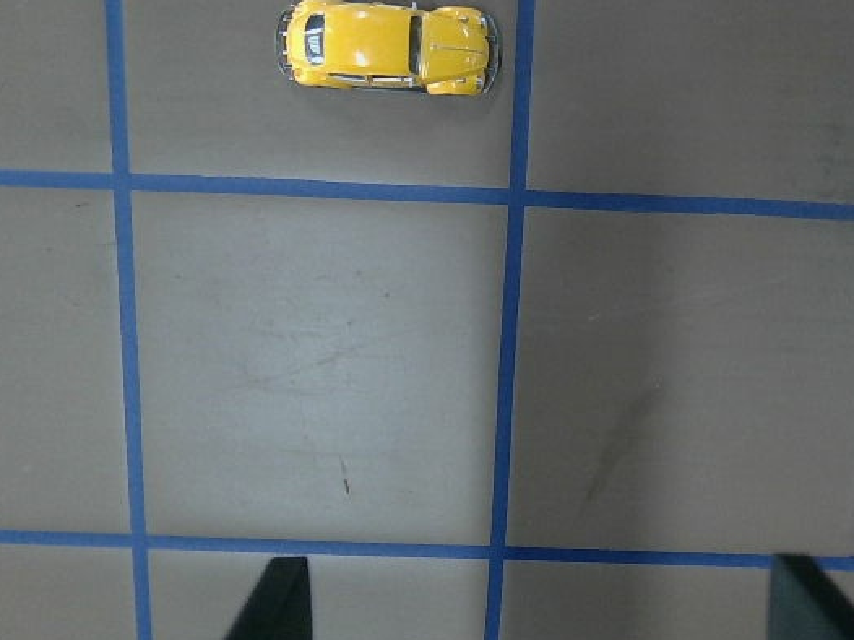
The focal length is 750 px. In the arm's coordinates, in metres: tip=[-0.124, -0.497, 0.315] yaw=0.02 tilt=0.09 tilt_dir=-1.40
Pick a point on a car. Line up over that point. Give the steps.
Car: pixel (343, 44)
Going straight down, the gripper lands at: (499, 291)
Error right in the image ≈ -0.085 m
Error up in the image ≈ 0.145 m
Image right, in the arm's axes = (cos(yaw), sin(yaw)) = (cos(0.02), sin(0.02)) = (1.000, 0.020)
Image up, in the arm's axes = (-sin(yaw), cos(yaw)) = (-0.020, 1.000)
Move = error right · image right + error up · image up = -0.085 · (1.000, 0.020) + 0.145 · (-0.020, 1.000) = (-0.088, 0.143) m
Target = tip + move = (-0.124, -0.497) + (-0.088, 0.143) = (-0.212, -0.354) m
Distance to move = √((-0.088)² + 0.143²) = 0.168 m
Already lined up (within 0.02 m)? 0.168 ≥ 0.02, so no
